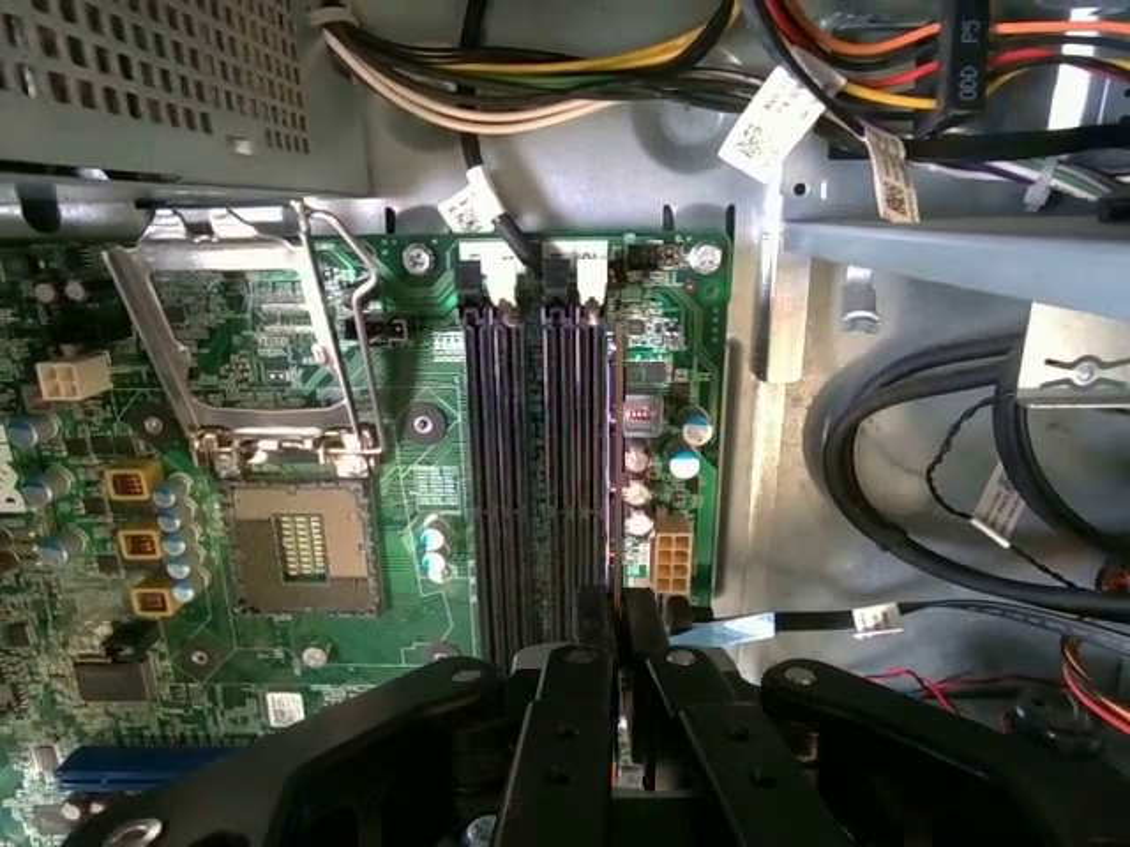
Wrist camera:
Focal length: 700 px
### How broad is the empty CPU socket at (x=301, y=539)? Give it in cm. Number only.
4.0

